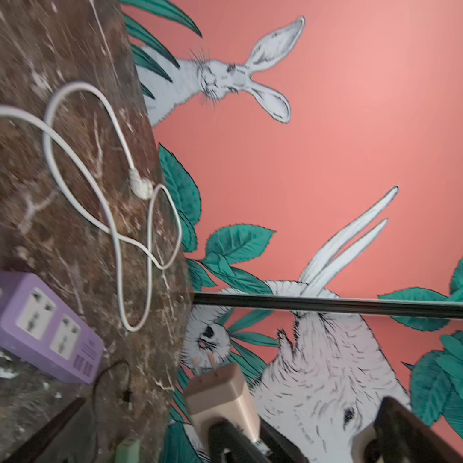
How far does the charger block sit to either side of the jaws in inches? Reply in plain English.
Answer: About 6.8 in to the left, I think.
Along the approach direction, how far is the charger block past the fingertips in inches? Reply in plain English.
Answer: About 5.1 in, forward only.
